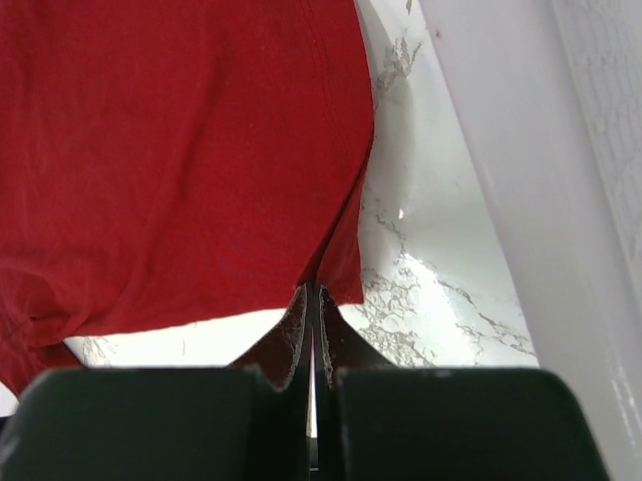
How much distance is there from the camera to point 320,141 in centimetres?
17.9

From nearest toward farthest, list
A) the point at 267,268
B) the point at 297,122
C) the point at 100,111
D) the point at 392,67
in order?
the point at 392,67 → the point at 297,122 → the point at 267,268 → the point at 100,111

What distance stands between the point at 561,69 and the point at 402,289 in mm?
131

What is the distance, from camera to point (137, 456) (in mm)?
30

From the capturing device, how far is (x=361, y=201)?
0.180 metres

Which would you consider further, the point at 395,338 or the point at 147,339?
the point at 147,339

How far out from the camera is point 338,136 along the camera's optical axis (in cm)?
17.4

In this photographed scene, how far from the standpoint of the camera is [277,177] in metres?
0.195

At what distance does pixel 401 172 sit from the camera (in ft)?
0.549

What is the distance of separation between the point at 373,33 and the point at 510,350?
144mm

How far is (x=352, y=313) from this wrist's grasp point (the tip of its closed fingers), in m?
0.056

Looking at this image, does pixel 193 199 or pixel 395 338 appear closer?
pixel 395 338

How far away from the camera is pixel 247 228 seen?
212mm

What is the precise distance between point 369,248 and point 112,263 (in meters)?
0.193

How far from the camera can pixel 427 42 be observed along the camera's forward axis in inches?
5.85

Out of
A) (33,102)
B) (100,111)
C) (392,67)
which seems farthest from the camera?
(33,102)

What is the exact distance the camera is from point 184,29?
0.196 m

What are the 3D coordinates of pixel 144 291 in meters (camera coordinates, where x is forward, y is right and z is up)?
(0.266, -0.119, -0.034)

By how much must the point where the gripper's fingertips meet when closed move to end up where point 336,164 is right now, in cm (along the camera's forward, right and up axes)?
(3.0, 1.0, 5.6)

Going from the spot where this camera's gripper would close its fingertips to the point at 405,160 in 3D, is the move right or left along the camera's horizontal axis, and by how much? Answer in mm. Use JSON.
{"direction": "right", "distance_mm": 38}

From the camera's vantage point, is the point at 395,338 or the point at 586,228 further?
the point at 395,338

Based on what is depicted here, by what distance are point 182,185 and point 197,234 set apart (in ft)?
0.097

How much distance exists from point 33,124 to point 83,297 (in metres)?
0.132

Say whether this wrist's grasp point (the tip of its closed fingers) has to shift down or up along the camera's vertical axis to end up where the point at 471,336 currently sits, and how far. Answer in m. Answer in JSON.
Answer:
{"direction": "down", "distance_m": 0.021}

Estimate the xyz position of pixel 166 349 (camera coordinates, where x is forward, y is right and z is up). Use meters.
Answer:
(0.289, -0.114, -0.080)

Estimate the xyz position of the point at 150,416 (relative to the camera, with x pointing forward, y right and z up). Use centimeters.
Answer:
(3.2, -1.4, -1.4)

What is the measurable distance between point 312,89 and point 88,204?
193 millimetres
